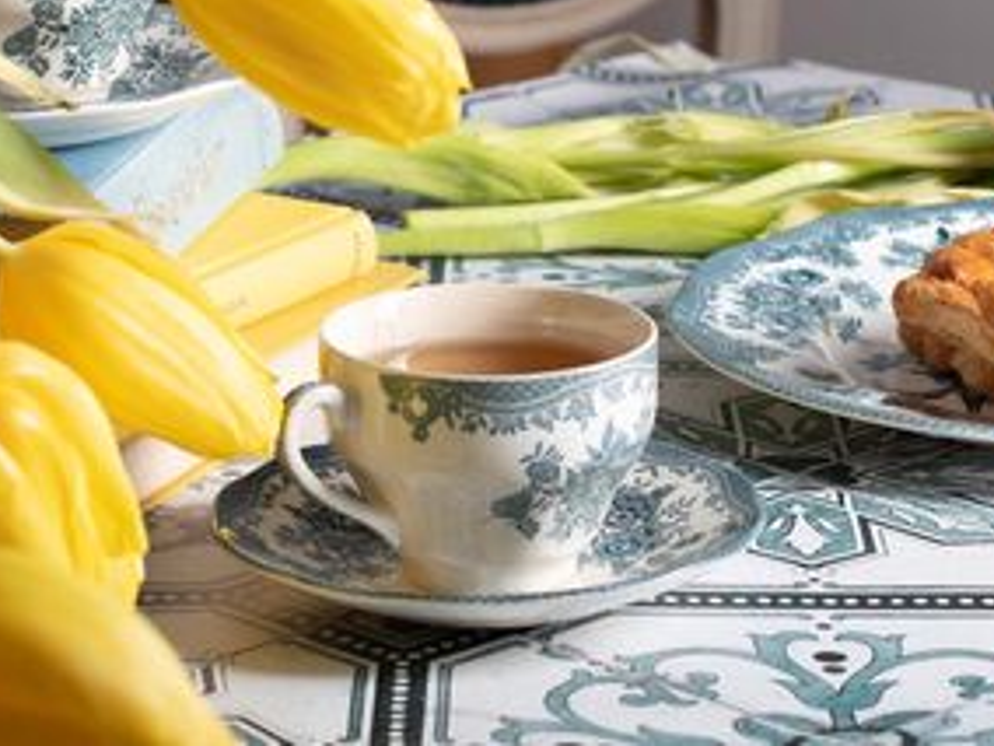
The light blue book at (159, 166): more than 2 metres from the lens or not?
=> No.
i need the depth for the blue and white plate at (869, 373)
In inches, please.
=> 53 inches.
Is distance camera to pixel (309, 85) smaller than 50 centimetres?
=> No.
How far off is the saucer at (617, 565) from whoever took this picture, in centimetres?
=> 118 centimetres.
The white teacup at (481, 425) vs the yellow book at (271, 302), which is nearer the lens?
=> The white teacup.
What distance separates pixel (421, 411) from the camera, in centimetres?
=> 115 centimetres.
